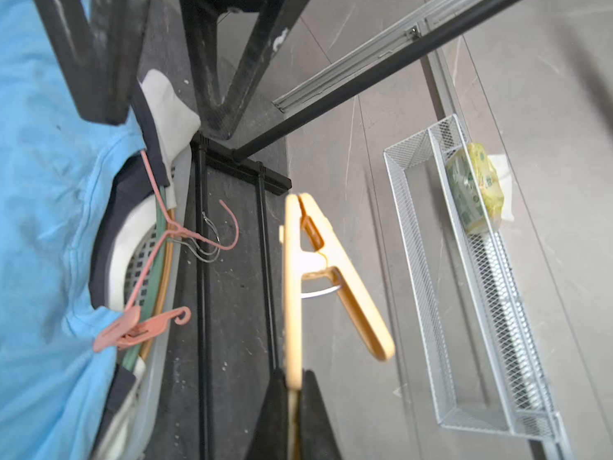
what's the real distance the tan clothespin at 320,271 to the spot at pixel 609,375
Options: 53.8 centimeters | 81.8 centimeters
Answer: 53.8 centimeters
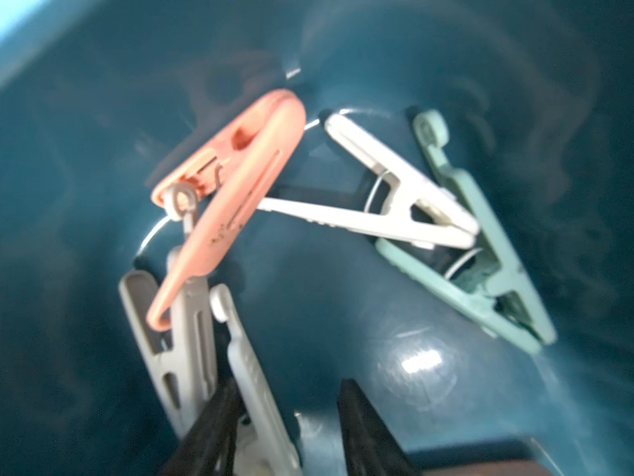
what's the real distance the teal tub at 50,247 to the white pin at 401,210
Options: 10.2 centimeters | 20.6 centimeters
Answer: 10.2 centimeters
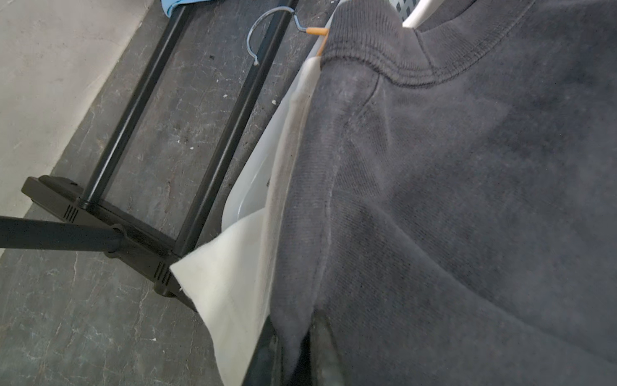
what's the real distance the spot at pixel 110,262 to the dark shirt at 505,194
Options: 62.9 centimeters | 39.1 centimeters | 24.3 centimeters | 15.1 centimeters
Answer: 39.1 centimeters
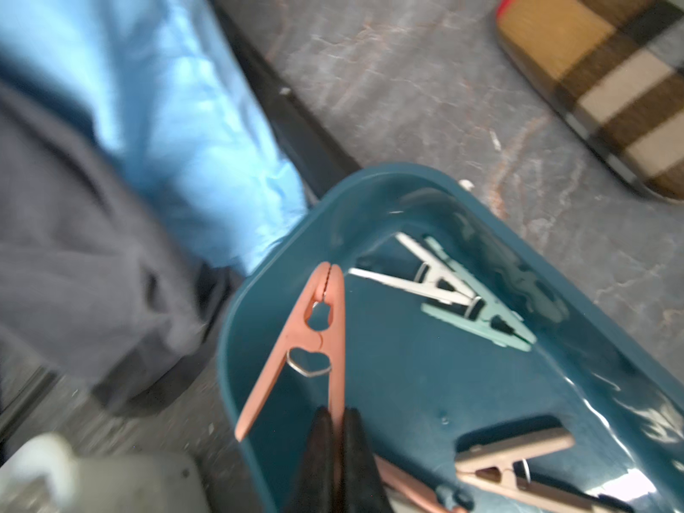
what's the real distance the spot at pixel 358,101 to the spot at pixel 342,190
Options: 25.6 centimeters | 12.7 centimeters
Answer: 12.7 centimeters
